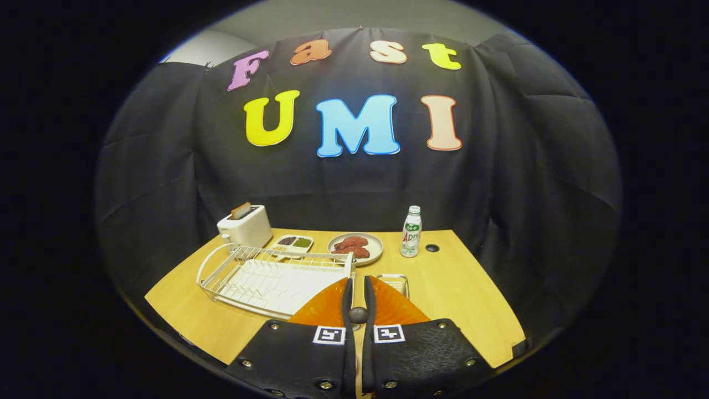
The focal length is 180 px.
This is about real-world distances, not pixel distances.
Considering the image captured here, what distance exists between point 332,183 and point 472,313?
747 millimetres

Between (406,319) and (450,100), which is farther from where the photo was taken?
(450,100)

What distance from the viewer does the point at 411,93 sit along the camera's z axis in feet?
2.007

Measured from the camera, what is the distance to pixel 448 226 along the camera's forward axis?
0.804 m

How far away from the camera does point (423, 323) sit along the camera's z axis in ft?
0.216

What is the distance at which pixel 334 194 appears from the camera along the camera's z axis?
31.24 inches

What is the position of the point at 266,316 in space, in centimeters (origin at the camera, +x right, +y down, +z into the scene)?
(-23.0, 31.1, 32.3)

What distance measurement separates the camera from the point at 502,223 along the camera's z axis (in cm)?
67.9

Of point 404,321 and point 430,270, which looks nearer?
point 404,321

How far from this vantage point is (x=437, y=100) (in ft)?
2.003

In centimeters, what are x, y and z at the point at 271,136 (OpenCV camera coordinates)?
(-41.0, -37.8, 71.4)

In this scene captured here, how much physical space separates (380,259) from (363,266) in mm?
69

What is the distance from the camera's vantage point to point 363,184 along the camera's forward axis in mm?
766

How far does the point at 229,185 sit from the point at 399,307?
103.5 centimetres

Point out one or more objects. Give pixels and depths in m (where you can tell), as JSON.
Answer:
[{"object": "white wire dish rack", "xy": [261, 277]}, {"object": "toaster", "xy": [244, 225], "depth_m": 0.549}, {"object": "counter", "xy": [460, 299], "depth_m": 0.362}, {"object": "small wire basket", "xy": [394, 283]}, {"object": "orange plate", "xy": [332, 307], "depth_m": 0.092}, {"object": "bottle", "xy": [411, 231], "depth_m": 0.551}]

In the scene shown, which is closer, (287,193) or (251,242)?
(251,242)

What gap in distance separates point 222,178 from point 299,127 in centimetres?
54.0

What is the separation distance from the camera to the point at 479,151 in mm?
671
